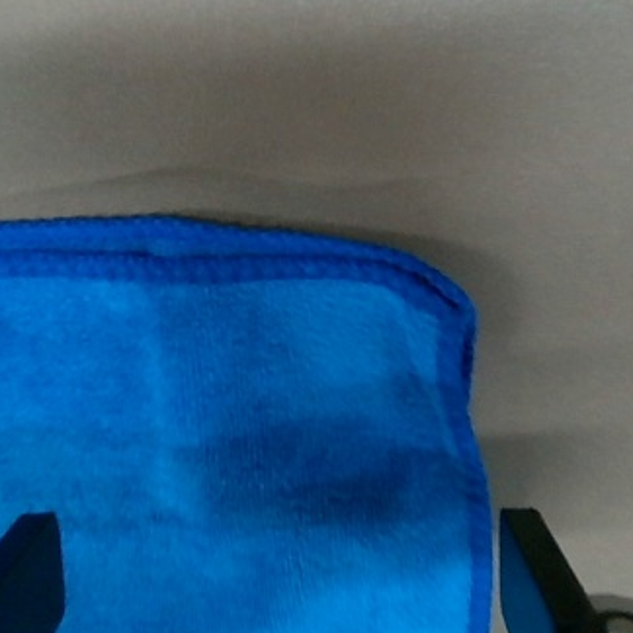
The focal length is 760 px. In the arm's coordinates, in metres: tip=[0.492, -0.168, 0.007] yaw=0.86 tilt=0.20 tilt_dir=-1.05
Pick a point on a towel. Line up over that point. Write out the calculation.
Towel: at (229, 403)
Where the gripper would land: (287, 496)
Offset right in the picture ~ -0.012 m
Offset up in the picture ~ 0.024 m
Picture right, in the arm's axes = (cos(yaw), sin(yaw)) = (cos(0.86), sin(0.86)) = (0.652, 0.758)
Picture up, in the arm's axes = (-sin(yaw), cos(yaw)) = (-0.758, 0.652)
Move = offset right * picture right + offset up * picture up = -0.012 * (0.652, 0.758) + 0.024 * (-0.758, 0.652) = (-0.026, 0.007) m
Target = tip + move = (0.492, -0.168) + (-0.026, 0.007) = (0.466, -0.161) m
Length of the move = sqrt((-0.026)**2 + 0.007**2) = 0.027 m
Lined up before moving (within 0.02 m)? 0.027 >= 0.02, so no
